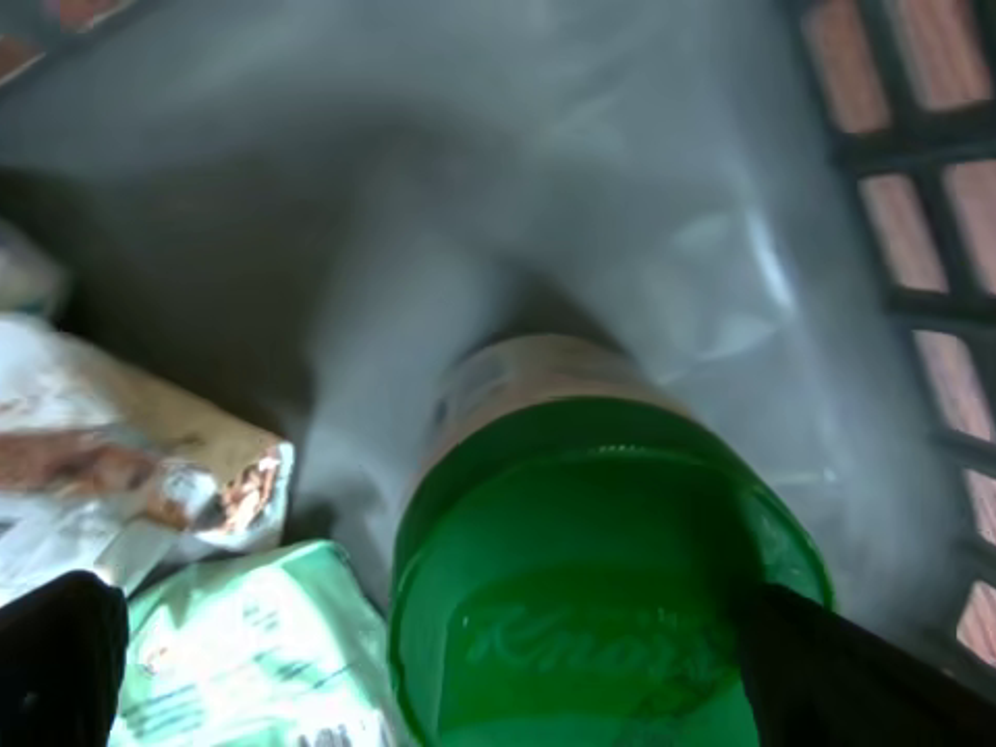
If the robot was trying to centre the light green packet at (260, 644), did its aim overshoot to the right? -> yes
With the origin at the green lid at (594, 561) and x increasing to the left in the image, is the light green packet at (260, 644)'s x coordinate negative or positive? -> positive
